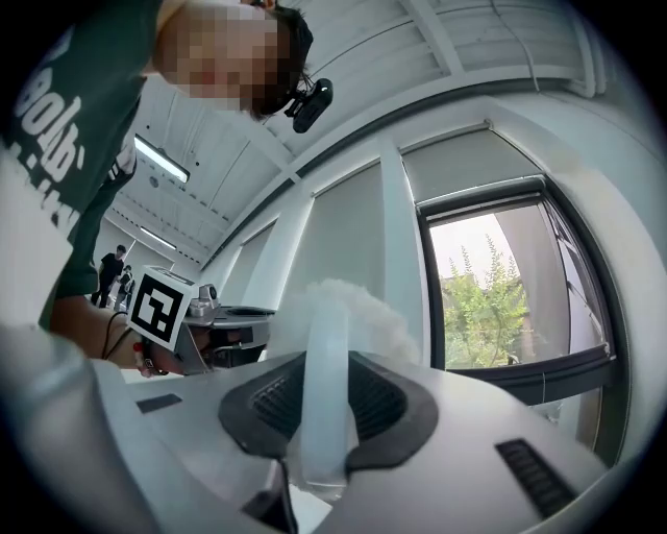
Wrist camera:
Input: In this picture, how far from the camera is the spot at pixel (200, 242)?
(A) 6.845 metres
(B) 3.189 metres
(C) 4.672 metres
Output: B
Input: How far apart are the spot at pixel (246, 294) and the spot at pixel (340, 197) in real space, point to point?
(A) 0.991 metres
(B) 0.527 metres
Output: A
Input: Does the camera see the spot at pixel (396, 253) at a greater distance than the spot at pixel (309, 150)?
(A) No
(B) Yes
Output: A
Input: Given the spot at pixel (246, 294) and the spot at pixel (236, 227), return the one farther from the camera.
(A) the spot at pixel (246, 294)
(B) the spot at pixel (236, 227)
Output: B
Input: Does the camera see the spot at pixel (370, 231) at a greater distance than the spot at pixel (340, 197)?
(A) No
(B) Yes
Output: A
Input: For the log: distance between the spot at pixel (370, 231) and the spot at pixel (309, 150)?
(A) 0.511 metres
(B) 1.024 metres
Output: B
